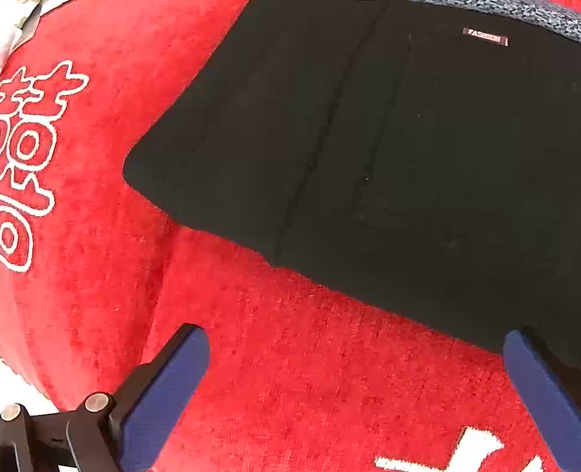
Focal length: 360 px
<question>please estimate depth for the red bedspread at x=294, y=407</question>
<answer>approx. 16 cm</answer>
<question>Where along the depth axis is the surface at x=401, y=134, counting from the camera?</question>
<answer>approx. 14 cm</answer>
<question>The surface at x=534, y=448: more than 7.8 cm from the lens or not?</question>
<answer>yep</answer>
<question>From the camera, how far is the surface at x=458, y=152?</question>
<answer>approx. 13 cm</answer>
